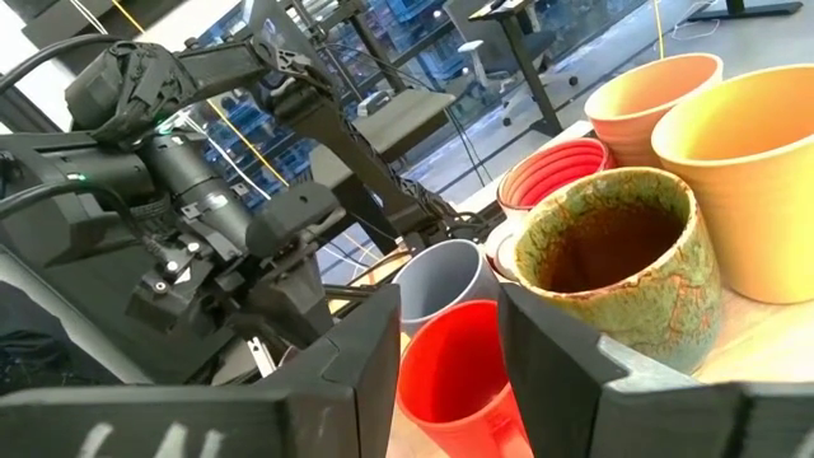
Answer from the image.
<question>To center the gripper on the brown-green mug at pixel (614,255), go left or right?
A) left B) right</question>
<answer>B</answer>
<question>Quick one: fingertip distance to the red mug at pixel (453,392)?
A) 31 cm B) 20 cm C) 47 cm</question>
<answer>B</answer>
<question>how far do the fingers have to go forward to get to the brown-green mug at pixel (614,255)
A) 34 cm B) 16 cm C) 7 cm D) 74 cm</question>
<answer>B</answer>
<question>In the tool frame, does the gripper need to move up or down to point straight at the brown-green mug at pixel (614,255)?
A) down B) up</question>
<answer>A</answer>
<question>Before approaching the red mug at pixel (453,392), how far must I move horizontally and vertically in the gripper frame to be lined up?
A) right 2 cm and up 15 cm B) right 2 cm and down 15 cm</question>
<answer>B</answer>
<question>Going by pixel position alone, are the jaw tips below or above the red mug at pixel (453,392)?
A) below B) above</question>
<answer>B</answer>
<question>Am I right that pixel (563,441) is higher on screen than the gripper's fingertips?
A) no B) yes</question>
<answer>A</answer>
